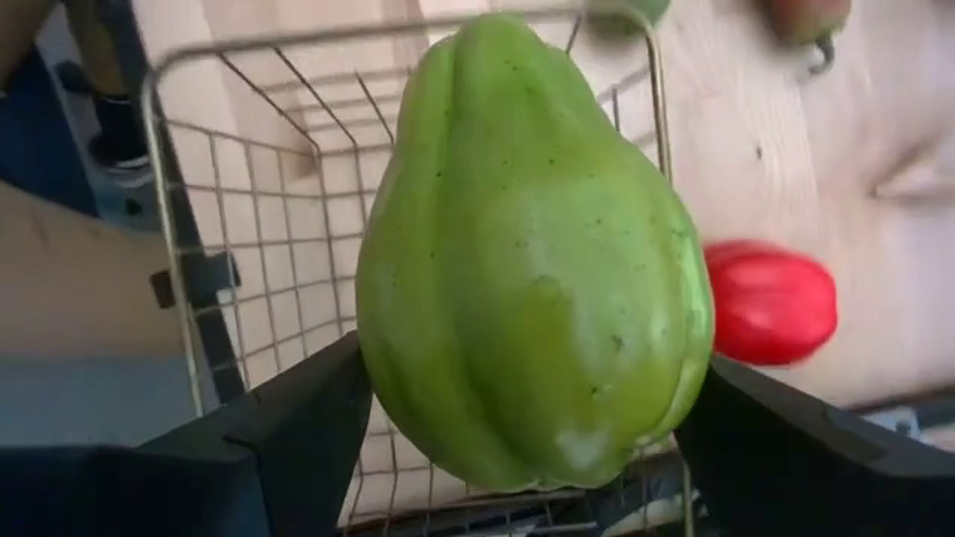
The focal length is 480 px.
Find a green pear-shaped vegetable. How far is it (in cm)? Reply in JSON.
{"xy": [531, 269], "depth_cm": 7.9}
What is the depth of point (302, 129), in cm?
31.8
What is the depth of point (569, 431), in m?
0.080
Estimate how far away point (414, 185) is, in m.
0.090
